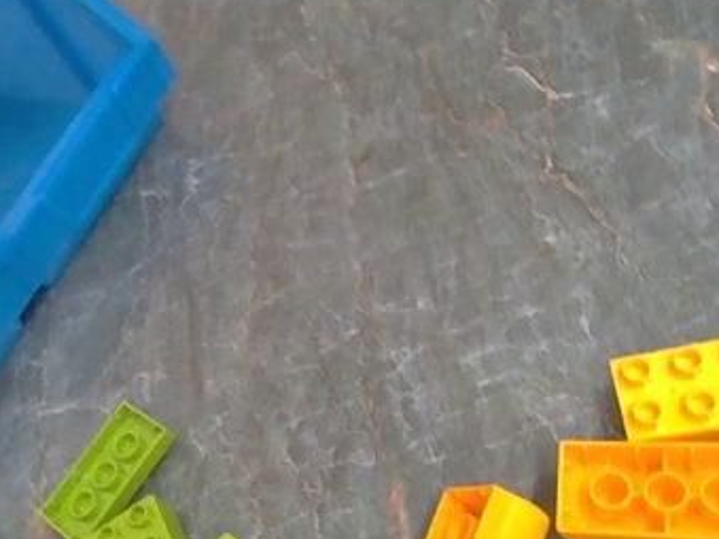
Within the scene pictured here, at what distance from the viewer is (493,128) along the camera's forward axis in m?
0.41

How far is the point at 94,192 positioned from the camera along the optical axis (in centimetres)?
44.3

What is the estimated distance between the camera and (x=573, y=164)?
0.38 meters

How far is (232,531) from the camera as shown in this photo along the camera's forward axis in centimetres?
33.1

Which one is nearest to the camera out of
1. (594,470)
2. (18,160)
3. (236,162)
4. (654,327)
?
(594,470)

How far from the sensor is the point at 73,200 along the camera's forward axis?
43.0 centimetres

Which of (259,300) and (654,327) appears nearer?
(654,327)

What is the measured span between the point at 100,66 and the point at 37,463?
23.6cm

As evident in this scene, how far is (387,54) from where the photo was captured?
0.47 metres

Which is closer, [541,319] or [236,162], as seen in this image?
[541,319]

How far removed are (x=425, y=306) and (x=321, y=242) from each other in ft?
0.22

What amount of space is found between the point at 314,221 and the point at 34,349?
16.6cm

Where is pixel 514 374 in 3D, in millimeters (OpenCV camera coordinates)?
(59, 41, 334)

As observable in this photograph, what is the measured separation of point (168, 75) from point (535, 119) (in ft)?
0.67

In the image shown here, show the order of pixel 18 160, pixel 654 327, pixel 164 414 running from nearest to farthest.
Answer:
1. pixel 654 327
2. pixel 164 414
3. pixel 18 160

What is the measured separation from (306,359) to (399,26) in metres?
0.21

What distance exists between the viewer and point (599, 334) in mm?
333

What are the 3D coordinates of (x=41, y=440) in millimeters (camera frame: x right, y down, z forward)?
(-157, 84, 391)

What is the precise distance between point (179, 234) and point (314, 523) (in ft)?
0.61

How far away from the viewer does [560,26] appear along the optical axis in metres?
0.43

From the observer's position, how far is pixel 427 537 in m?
0.29

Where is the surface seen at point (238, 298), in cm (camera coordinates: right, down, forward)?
(-5.9, 1.4, 40.2)

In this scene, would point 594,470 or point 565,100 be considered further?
point 565,100
